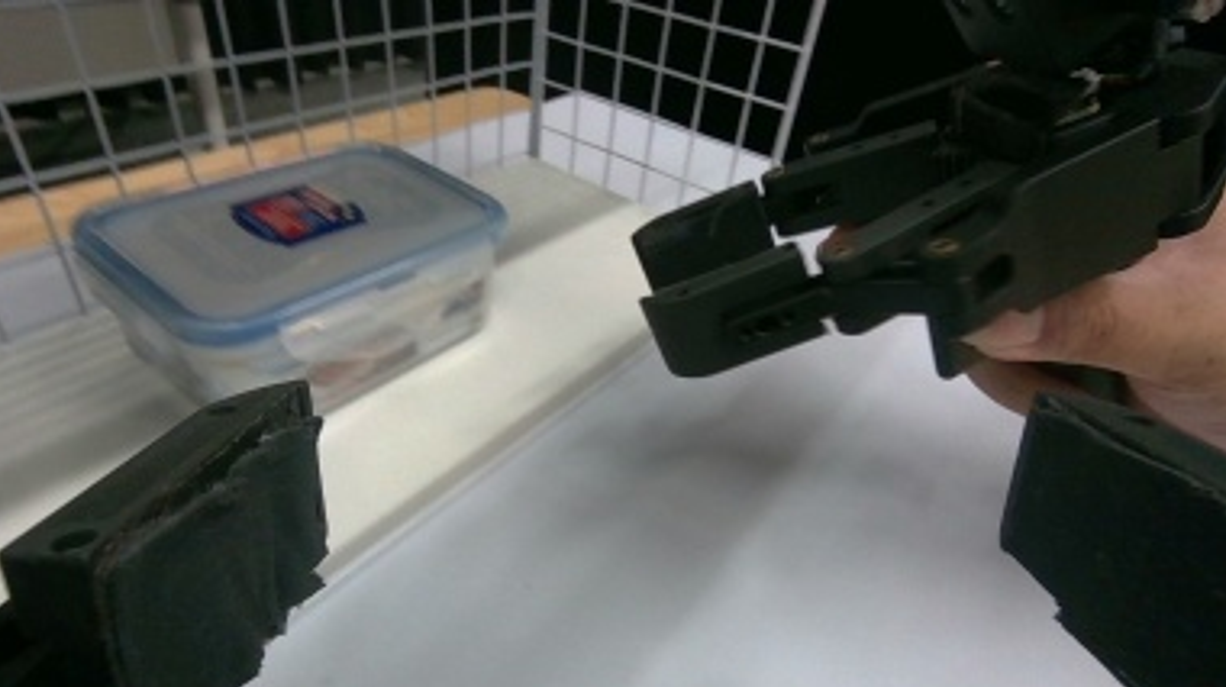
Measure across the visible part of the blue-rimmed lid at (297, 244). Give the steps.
True size ≈ 12.6 cm
Edge pixels: (119, 288), (492, 196)
Size in the image = √((492 - 119)² + (288 - 196)²) = 384 px
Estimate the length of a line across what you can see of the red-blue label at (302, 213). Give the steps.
True size ≈ 3.6 cm
Edge pixels: (247, 230), (346, 200)
Size in the image = √((346 - 247)² + (230 - 200)²) = 103 px
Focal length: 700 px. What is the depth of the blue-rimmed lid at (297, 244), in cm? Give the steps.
Depth = focal length · true size / size in the image = 700 · 12.6 / 384 = 23.0 cm
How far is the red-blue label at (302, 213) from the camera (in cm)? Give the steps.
Depth = focal length · true size / size in the image = 700 · 3.6 / 103 = 24.5 cm
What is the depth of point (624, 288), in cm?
32.9
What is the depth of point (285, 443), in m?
0.08
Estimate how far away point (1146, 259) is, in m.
0.16
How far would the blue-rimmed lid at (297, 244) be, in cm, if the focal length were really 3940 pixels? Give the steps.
Depth = focal length · true size / size in the image = 3940 · 12.6 / 384 = 129.3 cm
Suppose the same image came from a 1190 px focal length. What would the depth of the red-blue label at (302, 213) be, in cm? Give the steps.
Depth = focal length · true size / size in the image = 1190 · 3.6 / 103 = 41.6 cm
